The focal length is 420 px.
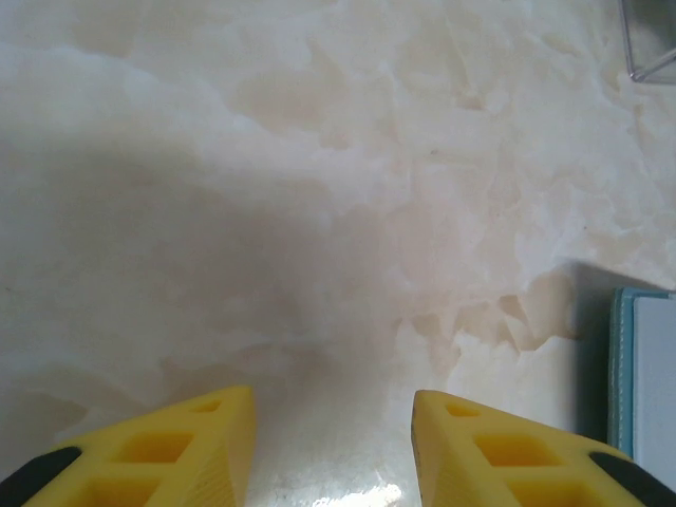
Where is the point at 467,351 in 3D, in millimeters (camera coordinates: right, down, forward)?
(43, 30, 132)

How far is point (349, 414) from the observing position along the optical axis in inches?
4.43

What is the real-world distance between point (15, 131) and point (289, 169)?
0.196 ft

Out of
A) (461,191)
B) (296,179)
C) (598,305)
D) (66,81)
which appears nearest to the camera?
(66,81)

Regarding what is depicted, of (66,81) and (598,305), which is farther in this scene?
(598,305)

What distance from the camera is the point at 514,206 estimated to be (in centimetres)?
14.6

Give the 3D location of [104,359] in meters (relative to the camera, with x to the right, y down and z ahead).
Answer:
(-0.048, 0.022, 0.088)

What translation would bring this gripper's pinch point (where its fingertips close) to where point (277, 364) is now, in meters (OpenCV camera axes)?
(-0.014, -0.007, 0.011)

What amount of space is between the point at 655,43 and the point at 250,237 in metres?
0.220

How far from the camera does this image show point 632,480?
0.186 ft

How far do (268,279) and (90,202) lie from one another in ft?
0.142

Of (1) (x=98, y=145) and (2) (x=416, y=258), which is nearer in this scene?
(1) (x=98, y=145)

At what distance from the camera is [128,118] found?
9.3cm

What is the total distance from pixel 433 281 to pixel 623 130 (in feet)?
0.414

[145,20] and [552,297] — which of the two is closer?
[145,20]

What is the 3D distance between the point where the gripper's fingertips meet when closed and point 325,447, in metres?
0.022

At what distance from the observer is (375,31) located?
0.409ft

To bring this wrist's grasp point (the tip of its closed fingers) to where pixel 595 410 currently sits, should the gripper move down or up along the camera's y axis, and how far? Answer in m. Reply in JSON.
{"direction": "down", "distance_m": 0.025}

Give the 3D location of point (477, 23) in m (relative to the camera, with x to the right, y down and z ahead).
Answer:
(0.052, -0.082, 0.144)

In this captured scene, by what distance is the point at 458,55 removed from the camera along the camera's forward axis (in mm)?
139

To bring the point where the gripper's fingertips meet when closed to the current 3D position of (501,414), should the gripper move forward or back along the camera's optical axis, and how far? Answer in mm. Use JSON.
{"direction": "back", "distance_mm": 17}

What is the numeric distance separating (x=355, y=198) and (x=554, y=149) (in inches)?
3.61

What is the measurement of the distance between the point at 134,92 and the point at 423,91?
3.32 inches

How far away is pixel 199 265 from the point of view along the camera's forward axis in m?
0.098

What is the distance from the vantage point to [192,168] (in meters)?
0.099

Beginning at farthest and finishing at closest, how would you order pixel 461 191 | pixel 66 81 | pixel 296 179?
pixel 461 191 > pixel 296 179 > pixel 66 81

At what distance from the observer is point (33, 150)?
8.5 centimetres
